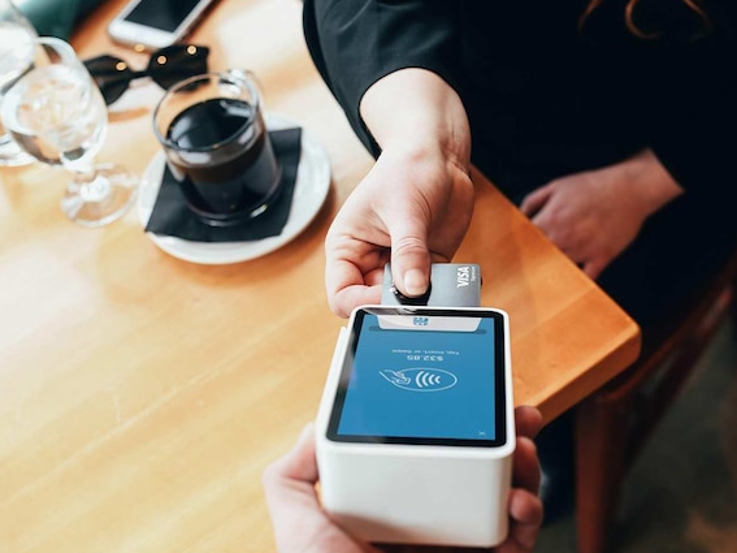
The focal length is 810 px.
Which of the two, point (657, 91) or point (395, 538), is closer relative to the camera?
point (395, 538)

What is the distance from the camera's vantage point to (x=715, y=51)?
0.79m

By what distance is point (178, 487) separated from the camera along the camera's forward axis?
59cm

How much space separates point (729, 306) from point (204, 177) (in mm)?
930

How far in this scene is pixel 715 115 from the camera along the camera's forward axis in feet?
2.67

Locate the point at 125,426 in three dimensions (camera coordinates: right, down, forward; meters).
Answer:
(-0.18, 0.11, 0.63)

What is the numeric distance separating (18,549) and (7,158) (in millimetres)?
404

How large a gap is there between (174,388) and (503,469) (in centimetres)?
30

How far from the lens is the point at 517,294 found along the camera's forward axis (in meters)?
0.63

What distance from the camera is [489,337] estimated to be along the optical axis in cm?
48

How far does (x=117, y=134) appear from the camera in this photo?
821 millimetres

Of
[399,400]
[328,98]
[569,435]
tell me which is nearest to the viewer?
[399,400]

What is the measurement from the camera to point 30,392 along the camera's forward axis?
0.65m

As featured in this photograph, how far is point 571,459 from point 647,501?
0.63 ft

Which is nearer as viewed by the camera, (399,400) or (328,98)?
(399,400)

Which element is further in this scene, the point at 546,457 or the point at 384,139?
the point at 546,457

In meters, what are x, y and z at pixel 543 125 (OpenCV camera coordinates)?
(0.19, -0.16, 0.87)

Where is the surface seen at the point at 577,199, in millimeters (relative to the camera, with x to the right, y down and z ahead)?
(228, -83, 870)

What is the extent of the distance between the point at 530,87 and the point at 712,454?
0.72m

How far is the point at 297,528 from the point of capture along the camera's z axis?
20.3 inches

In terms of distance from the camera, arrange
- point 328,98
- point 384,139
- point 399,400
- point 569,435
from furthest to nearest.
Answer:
point 569,435, point 328,98, point 384,139, point 399,400

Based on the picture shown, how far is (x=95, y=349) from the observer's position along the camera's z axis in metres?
0.67

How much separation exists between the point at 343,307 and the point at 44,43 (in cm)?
44
